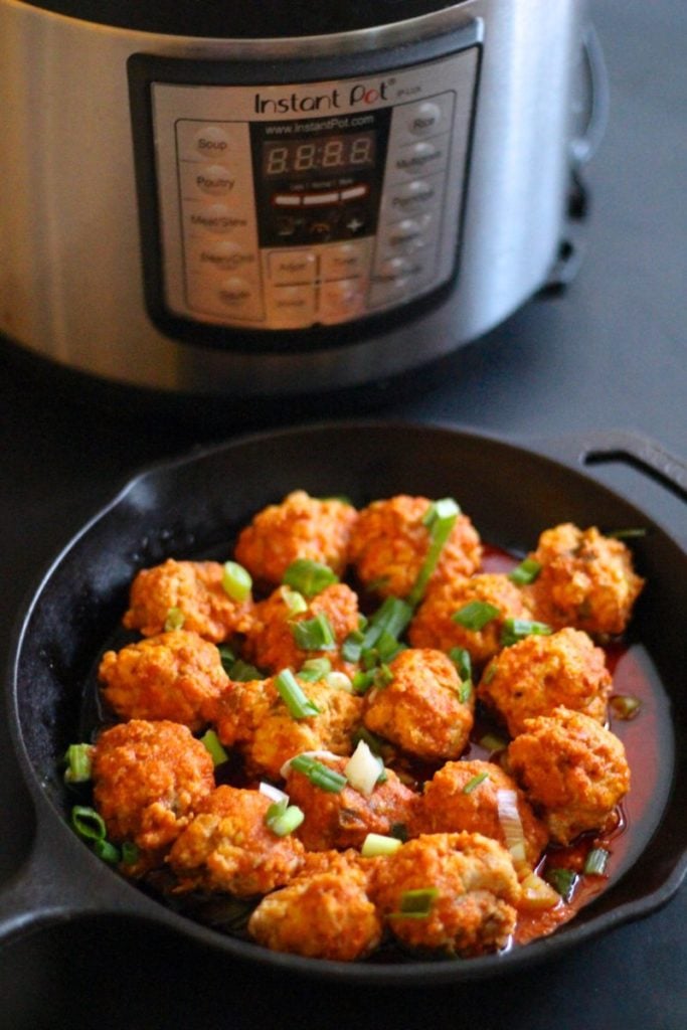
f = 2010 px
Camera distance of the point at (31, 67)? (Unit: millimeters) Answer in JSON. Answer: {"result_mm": 929}
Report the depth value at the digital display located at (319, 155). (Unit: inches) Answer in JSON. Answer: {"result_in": 37.6}
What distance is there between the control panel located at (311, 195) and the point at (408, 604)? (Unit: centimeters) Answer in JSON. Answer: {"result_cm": 20.7}
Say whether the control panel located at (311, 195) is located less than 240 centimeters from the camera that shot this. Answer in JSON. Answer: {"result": true}
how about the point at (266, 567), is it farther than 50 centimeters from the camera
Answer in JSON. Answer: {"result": true}
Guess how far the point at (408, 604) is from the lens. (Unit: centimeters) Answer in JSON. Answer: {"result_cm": 100.1}
